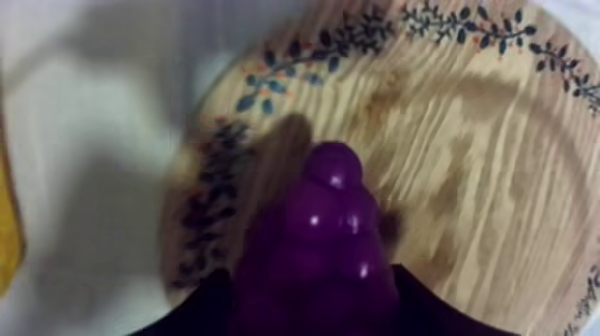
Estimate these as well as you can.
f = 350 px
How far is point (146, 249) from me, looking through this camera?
about 200mm
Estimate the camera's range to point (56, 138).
about 173mm
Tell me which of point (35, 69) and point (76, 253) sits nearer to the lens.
point (35, 69)
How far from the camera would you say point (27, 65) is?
about 159mm
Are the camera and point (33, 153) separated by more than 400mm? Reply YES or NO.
NO
